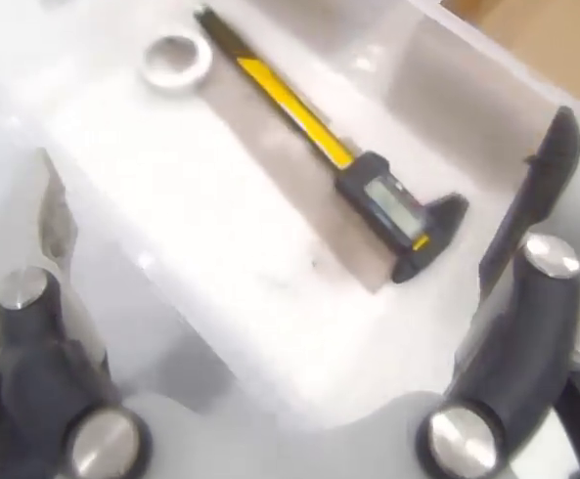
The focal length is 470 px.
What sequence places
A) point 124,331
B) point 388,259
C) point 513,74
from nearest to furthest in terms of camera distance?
1. point 513,74
2. point 124,331
3. point 388,259

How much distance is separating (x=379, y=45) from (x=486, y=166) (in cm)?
10.2

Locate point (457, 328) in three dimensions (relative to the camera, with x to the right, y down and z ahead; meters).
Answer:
(0.096, 0.051, 0.289)

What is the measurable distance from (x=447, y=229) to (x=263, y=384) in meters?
0.137

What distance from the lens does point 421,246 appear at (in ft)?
0.922

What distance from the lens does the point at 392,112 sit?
315 millimetres

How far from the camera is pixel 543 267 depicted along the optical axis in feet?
0.259

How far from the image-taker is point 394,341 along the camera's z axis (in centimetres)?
28.2

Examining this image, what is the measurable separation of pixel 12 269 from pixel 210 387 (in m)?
0.188

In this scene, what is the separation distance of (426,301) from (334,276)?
0.057 metres

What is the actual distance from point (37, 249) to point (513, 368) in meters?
0.084

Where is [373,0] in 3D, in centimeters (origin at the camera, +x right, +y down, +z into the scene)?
(4.6, -13.5, 24.8)

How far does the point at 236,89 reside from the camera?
311mm

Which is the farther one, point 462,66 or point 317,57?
point 317,57

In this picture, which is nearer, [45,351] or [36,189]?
[45,351]

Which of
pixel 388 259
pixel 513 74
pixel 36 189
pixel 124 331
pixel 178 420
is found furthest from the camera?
pixel 388 259

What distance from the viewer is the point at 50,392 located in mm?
74

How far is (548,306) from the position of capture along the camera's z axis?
7.6cm

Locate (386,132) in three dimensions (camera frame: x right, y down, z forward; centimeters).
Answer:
(6.4, -7.2, 31.4)

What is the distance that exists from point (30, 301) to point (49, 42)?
0.263 m

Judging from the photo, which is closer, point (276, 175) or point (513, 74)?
point (513, 74)

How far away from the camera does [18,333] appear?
0.080 m

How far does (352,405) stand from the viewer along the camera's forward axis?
27.1 centimetres
